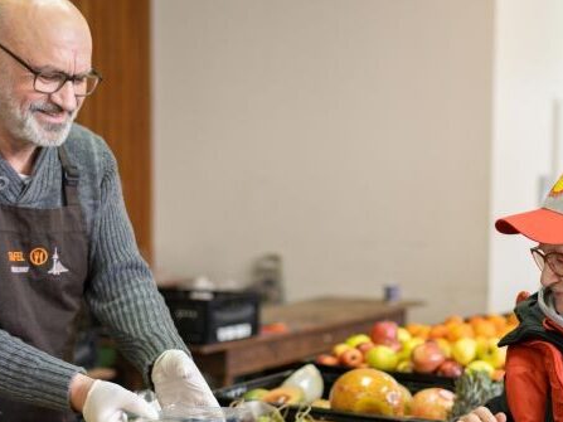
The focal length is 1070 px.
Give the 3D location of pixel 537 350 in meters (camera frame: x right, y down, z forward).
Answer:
(0.48, 0.26, 2.00)

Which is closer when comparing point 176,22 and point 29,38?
point 29,38

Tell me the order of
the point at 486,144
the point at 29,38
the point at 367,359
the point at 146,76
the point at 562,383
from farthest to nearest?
the point at 146,76, the point at 486,144, the point at 367,359, the point at 29,38, the point at 562,383

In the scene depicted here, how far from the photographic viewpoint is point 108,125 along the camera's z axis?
25.1 feet

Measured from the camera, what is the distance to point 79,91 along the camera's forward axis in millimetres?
2395

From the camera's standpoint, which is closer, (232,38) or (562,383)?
(562,383)

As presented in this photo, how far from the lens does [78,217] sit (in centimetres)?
257

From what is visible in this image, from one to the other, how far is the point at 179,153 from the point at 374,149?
5.29ft

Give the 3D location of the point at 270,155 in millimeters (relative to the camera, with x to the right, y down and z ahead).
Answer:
(-80, -391, 7559)

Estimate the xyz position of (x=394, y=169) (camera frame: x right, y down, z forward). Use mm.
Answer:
(752, -276, 7084)

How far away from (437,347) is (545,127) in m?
4.50

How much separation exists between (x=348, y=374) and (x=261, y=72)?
492 centimetres

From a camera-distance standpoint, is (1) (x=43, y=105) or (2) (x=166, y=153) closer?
(1) (x=43, y=105)

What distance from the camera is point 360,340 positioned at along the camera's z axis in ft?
12.1

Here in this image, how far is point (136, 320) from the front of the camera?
8.41ft

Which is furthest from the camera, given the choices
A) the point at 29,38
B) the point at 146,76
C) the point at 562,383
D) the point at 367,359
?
the point at 146,76

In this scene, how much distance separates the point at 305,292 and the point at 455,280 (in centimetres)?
112

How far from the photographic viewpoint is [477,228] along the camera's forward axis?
22.4 ft

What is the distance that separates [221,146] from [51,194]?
5.24 meters

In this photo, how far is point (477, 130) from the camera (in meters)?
6.80

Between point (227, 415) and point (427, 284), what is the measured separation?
480 cm

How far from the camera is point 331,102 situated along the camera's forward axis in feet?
23.9

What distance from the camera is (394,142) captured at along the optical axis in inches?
278
